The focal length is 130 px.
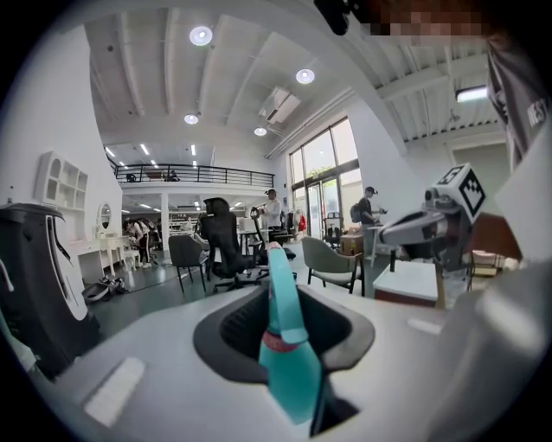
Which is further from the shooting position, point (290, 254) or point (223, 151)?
point (223, 151)

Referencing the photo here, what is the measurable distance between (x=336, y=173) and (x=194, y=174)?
587.2cm

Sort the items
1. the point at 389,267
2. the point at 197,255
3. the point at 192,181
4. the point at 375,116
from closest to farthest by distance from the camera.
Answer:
the point at 389,267 < the point at 197,255 < the point at 375,116 < the point at 192,181

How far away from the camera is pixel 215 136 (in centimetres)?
536.7

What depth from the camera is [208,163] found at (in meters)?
7.48

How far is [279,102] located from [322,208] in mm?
4251

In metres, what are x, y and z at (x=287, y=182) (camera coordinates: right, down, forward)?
(0.563, -1.894, 6.162)

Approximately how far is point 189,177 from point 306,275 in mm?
5807

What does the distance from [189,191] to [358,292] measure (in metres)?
6.06

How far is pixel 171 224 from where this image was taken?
16.218 ft

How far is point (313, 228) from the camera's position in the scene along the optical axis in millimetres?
5424

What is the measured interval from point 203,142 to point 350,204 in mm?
6781

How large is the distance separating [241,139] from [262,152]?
1307 millimetres

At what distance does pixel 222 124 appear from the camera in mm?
5384

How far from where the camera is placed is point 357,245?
2.80 m

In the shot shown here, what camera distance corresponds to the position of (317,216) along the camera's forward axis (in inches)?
203.17

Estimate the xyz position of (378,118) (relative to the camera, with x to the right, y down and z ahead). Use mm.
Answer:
(1532, -1558, 1336)

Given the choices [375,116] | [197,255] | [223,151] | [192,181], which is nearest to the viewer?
[197,255]

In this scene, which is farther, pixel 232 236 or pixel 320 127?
pixel 320 127

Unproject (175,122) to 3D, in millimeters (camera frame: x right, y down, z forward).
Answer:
(-4593, -4472, 4219)

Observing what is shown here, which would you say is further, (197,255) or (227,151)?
(227,151)

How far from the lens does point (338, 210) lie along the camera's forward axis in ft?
14.17

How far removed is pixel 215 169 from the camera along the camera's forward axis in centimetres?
559.2
